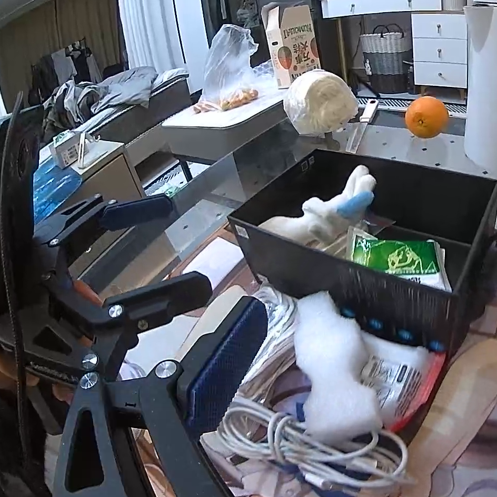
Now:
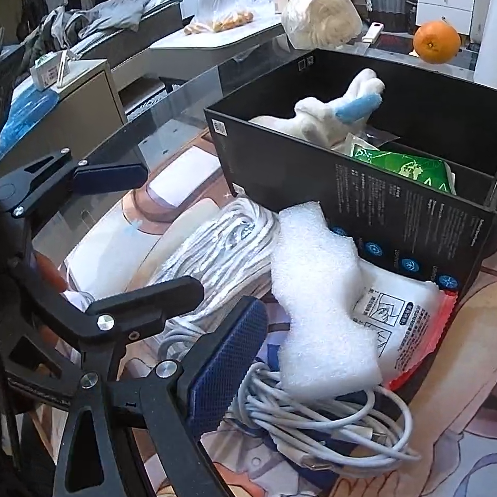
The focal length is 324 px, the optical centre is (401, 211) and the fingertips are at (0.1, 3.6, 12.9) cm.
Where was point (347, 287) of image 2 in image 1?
[353, 358]
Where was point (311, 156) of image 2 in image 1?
[318, 258]
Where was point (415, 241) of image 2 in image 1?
[405, 317]
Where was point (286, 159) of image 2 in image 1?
[298, 259]
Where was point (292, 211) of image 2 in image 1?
[308, 299]
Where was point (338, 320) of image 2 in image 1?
[348, 381]
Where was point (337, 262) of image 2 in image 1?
[345, 340]
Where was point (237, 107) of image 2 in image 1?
[253, 211]
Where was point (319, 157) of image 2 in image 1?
[324, 258]
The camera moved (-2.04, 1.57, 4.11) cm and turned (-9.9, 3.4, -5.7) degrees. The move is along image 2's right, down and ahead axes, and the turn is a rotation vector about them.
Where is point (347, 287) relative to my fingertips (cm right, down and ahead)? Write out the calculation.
Same point in image 1: (353, 358)
Lens distortion: too large to triangulate
Estimated depth ≈ 12.8 cm
Right of the camera = (x - centre x) · depth / focal length = (347 - 401) · 12.8 / 324 = -2.1 cm
Down from the camera = (y - centre y) · depth / focal length = (287 - 211) · 12.8 / 324 = 3.0 cm
From the fingertips = (right, down, depth) - fingertips = (-2.1, 3.0, 12.8) - (0.1, 3.6, 12.9) = (-2.2, -0.6, -0.1) cm
Between the fingers? maybe
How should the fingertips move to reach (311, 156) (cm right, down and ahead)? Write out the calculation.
Same point in image 1: (318, 258)
Lens distortion: too large to triangulate
Estimated depth ≈ 14.5 cm
Right of the camera ≈ -4.2 cm
Down from the camera ≈ -2.5 cm
From the fingertips = (right, down, depth) - fingertips = (-4.2, -2.5, 14.5) - (0.1, 3.6, 12.9) = (-4.3, -6.1, 1.6) cm
Between the fingers? no
